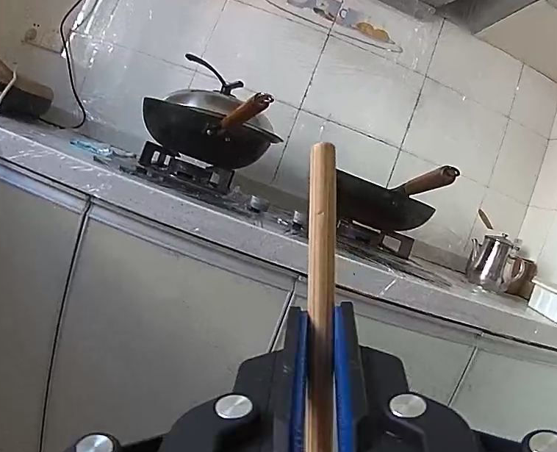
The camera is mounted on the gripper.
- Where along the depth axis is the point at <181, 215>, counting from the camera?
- About 749 millimeters
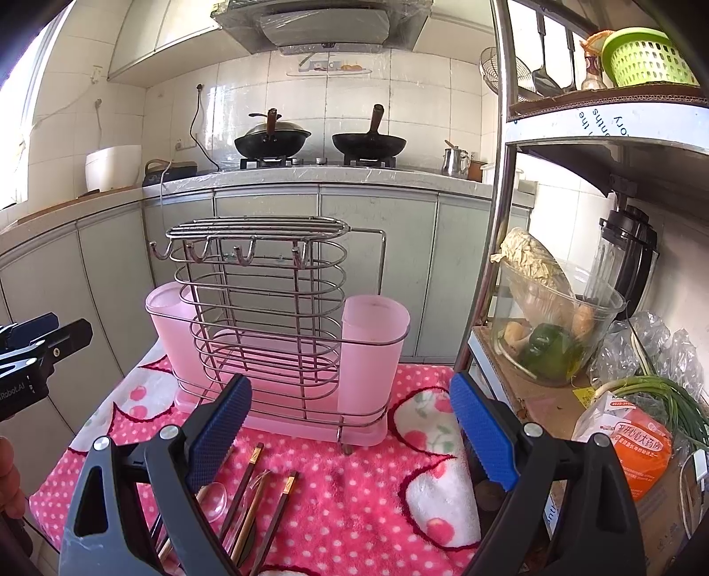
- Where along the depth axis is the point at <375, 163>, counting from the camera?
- About 1035 millimeters
